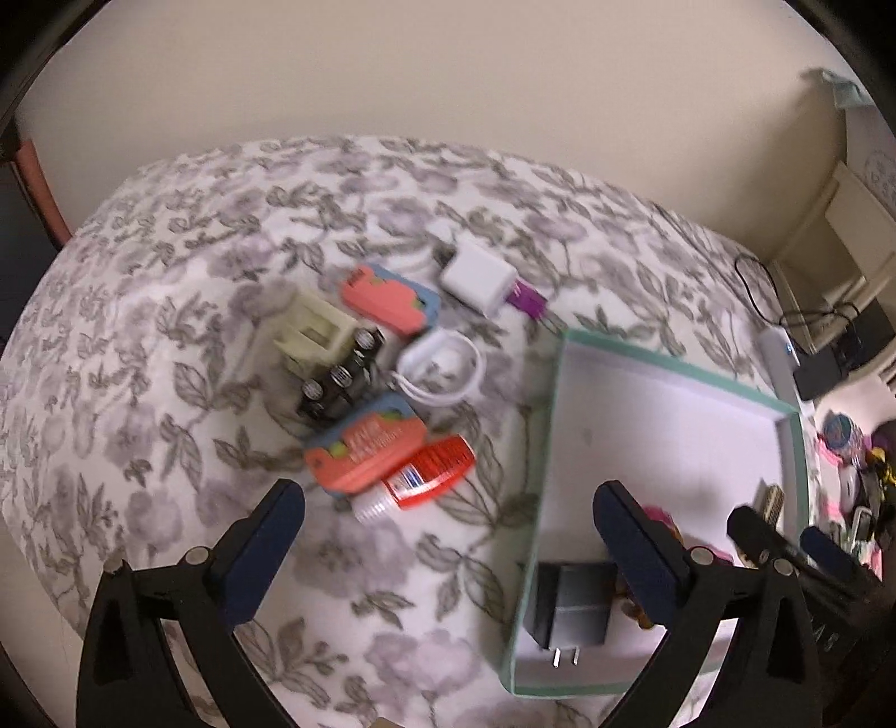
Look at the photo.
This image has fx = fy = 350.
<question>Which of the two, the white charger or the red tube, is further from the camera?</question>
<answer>white charger</answer>
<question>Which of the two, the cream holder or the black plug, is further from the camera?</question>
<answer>cream holder</answer>
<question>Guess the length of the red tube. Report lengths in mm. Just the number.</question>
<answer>75</answer>
